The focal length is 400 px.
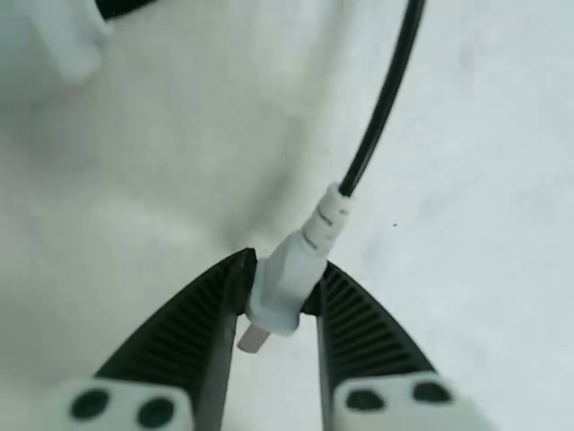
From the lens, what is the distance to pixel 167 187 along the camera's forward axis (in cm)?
12.3

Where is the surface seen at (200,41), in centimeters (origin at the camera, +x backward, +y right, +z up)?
(-10.1, -2.4, 4.3)

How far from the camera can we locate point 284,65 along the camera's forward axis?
0.103 metres

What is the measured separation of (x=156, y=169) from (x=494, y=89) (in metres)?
0.095

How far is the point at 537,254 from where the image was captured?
13.1cm

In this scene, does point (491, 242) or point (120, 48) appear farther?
point (491, 242)

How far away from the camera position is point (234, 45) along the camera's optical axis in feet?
0.331

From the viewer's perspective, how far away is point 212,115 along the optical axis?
11.1 centimetres

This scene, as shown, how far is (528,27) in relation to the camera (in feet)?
0.316

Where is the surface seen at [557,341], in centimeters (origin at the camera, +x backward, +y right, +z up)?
(-15.3, 9.8, -4.7)

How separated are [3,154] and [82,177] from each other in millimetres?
23

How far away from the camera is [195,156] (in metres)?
0.117

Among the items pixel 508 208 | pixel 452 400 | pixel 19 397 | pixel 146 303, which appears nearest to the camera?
pixel 452 400

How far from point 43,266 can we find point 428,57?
5.52 inches

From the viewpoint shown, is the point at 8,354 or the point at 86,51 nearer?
the point at 86,51

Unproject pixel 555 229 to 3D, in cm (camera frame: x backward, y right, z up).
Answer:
(-12.6, 8.0, -0.4)

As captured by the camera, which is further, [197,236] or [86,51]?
[197,236]

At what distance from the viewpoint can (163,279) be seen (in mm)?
143

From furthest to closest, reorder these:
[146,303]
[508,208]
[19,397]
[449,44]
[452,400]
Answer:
[19,397]
[146,303]
[508,208]
[449,44]
[452,400]

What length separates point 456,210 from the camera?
123 mm

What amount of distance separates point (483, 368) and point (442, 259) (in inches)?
2.40
